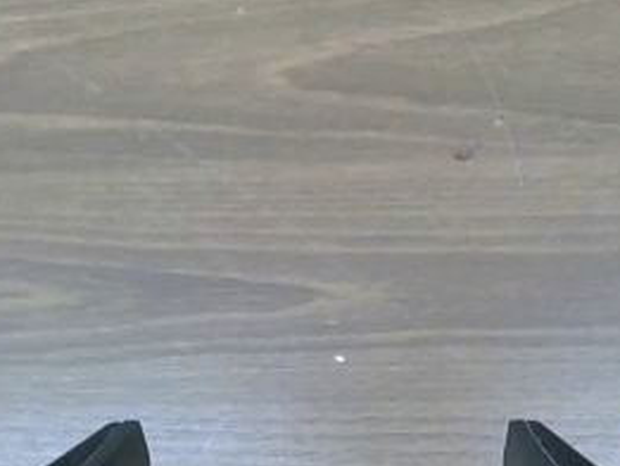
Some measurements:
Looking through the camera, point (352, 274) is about 0.281 m away.
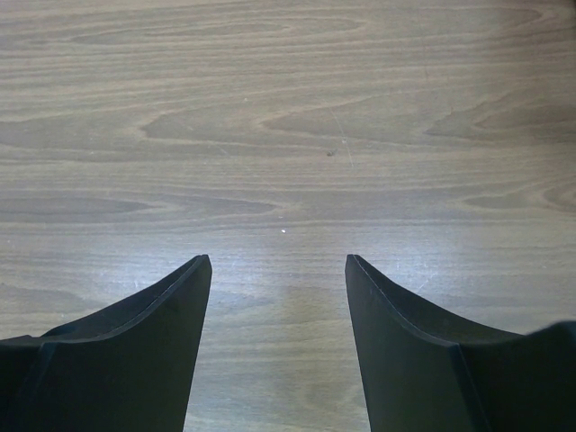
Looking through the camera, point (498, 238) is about 0.260 m away.
